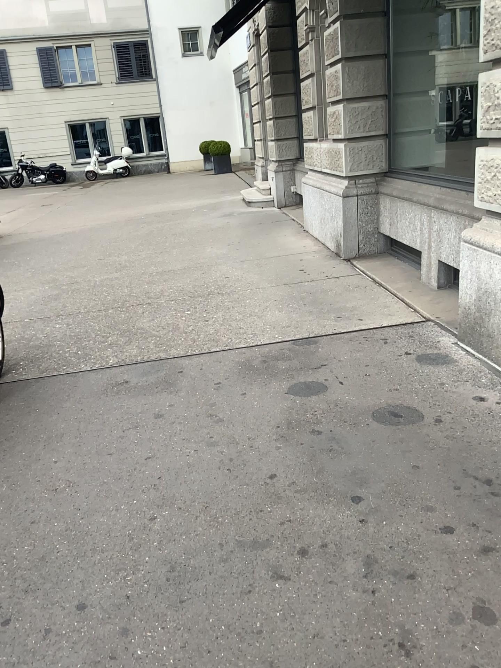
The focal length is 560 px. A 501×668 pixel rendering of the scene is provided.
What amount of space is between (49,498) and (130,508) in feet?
1.07

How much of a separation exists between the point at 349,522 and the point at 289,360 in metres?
1.43

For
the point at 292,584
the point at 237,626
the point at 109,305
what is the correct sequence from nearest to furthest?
1. the point at 237,626
2. the point at 292,584
3. the point at 109,305

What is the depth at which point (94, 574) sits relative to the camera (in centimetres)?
153

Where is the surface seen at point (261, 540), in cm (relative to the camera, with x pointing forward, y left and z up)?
(159, -3, -61)

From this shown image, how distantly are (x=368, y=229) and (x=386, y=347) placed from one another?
7.12ft

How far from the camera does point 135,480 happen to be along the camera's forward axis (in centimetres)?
198

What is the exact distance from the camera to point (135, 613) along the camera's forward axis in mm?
1377

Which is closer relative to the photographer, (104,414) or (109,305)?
(104,414)

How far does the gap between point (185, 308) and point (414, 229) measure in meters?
1.88

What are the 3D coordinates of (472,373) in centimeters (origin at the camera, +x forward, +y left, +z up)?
(259, -104, -22)

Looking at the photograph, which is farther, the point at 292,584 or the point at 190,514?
the point at 190,514

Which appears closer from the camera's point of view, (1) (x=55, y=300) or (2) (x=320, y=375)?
(2) (x=320, y=375)

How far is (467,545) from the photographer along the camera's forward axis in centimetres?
149

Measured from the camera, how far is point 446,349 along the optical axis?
9.56ft

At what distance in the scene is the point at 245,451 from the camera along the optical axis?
6.90ft

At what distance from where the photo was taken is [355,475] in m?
1.86

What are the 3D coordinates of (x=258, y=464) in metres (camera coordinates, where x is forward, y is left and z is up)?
(2.00, -0.03, -0.50)

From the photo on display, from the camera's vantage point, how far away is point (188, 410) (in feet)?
8.33

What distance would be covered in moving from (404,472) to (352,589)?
56cm

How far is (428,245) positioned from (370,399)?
6.46 ft

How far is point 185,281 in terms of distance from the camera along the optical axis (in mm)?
4957

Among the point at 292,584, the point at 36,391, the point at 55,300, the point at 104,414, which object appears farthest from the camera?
the point at 55,300
